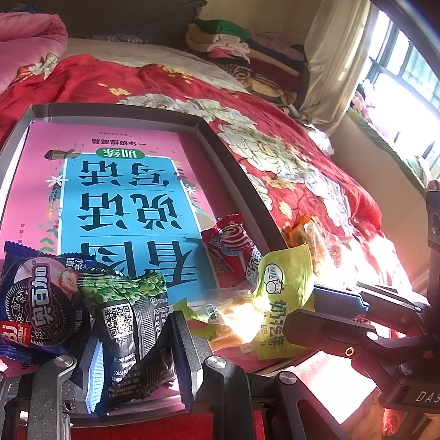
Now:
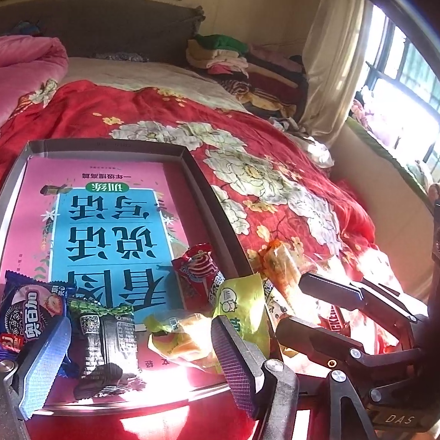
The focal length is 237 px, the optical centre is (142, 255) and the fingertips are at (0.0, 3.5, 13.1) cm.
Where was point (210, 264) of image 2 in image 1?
[244, 237]
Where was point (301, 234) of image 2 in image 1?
[319, 214]
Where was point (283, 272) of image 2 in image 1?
[313, 249]
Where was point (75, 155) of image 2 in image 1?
[82, 120]
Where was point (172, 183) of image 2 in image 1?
[189, 153]
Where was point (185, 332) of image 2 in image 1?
[225, 323]
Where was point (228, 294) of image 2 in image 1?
[273, 272]
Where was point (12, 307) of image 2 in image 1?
[15, 287]
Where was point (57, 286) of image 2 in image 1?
[72, 258]
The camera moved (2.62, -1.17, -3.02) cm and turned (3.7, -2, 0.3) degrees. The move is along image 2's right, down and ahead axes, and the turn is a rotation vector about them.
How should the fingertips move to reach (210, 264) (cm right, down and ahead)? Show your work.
In image 1: (244, 237)
Lens distortion: too large to triangulate
Estimated depth ≈ 19.8 cm
Right of the camera = (x - centre x) · depth / focal length = (210 - 142) · 19.8 / 237 = 5.7 cm
Down from the camera = (y - centre y) · depth / focal length = (264 - 255) · 19.8 / 237 = 0.8 cm
From the fingertips = (right, down, depth) - fingertips = (5.7, 0.8, 19.8) - (0.0, 3.5, 13.1) = (5.7, -2.7, 6.7) cm
Would closing now pinch that exact spot? no
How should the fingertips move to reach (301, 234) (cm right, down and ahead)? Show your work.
In image 1: (319, 214)
Lens distortion: too large to triangulate
Estimated depth ≈ 27.3 cm
Right of the camera ≈ 21.8 cm
Down from the camera ≈ -2.9 cm
From the fingertips = (right, down, depth) - fingertips = (21.8, -2.9, 27.3) - (0.0, 3.5, 13.1) = (21.8, -6.4, 14.2) cm
Would closing now pinch that exact spot? no
